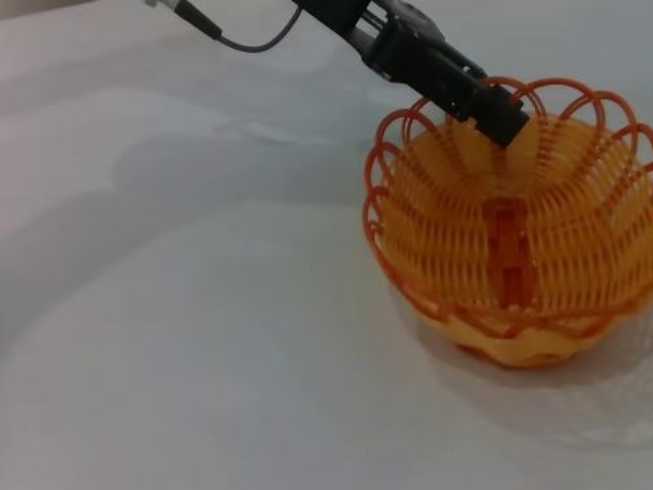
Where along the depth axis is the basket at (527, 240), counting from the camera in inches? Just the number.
13.3
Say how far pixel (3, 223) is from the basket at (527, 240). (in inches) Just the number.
10.0
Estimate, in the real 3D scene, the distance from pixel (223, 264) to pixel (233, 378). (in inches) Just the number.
2.8
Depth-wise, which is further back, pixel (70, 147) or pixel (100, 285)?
pixel (70, 147)
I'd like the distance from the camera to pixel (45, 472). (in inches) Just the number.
10.8
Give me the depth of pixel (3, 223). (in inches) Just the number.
16.0
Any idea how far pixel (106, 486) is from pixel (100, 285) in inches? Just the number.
4.4
